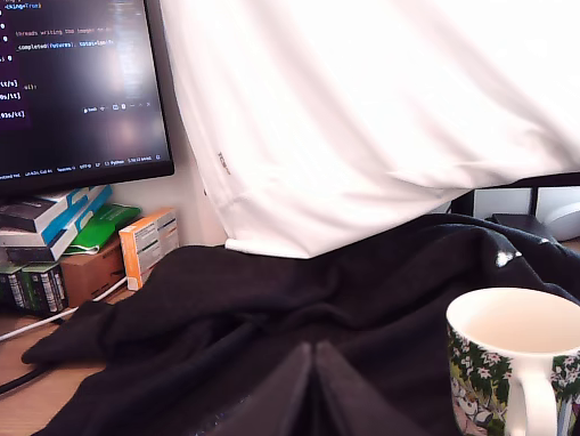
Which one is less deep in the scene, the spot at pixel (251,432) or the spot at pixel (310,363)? The spot at pixel (251,432).
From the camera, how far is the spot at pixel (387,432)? 84 mm.
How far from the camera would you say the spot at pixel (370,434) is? 84 mm.
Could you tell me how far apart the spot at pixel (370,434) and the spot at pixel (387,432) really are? 3 mm.
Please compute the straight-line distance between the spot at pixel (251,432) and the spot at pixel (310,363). 33 mm.
